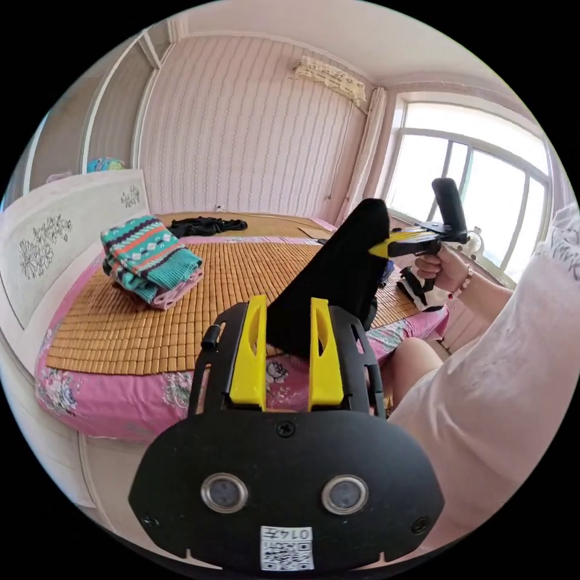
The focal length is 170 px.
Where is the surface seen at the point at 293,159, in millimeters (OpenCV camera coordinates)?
(13, -1982, 2016)

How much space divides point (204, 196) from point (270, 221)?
100.9 cm

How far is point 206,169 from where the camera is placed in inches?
65.76

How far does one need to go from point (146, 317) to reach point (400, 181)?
3517 mm

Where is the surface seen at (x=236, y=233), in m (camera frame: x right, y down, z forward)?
(-0.504, -0.561, 1.426)

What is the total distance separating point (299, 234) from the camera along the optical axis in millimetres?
1699

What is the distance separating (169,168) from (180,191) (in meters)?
0.352

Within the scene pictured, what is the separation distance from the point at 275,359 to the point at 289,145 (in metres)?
2.693

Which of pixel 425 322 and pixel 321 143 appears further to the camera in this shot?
pixel 321 143

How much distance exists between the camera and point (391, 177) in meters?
2.131

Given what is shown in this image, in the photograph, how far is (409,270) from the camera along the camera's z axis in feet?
3.341

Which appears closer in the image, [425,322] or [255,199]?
[425,322]

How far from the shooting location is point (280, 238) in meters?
1.492

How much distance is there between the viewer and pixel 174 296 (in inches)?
24.00

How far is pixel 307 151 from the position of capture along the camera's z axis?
1.989m

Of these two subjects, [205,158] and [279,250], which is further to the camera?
[205,158]

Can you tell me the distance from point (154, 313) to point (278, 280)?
2.019 ft

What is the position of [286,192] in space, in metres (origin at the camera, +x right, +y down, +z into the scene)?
(-0.088, -1.569, 2.308)

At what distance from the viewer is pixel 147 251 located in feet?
1.697

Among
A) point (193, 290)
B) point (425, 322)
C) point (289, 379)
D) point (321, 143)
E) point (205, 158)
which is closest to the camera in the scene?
point (289, 379)

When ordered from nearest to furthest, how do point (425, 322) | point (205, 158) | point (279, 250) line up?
point (425, 322)
point (279, 250)
point (205, 158)

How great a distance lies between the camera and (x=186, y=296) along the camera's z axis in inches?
25.48

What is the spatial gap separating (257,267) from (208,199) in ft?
5.778
